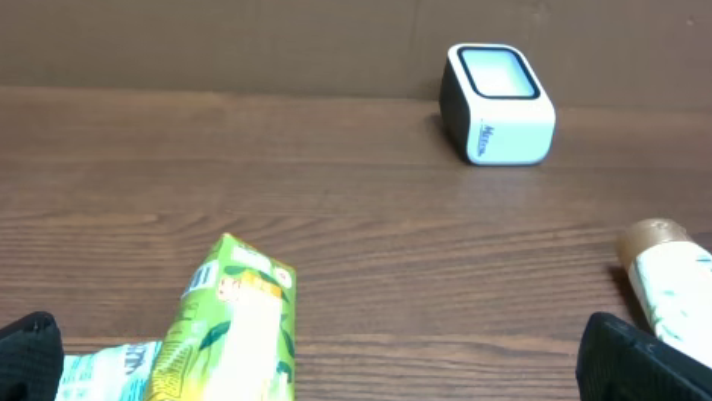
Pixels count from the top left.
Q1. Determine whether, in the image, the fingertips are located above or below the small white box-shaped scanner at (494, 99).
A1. Below

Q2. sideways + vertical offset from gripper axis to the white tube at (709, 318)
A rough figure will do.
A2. Right by 233 mm / down by 133 mm

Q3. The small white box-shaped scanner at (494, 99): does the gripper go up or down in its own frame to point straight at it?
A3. Down

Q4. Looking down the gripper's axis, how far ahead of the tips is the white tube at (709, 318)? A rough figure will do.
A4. 147 mm

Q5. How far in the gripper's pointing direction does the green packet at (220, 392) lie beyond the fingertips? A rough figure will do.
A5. 84 mm

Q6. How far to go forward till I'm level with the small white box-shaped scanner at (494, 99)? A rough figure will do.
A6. 393 mm

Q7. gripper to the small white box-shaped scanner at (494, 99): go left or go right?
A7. Right

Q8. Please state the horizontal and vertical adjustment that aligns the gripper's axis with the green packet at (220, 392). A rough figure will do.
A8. Left by 40 mm / down by 117 mm

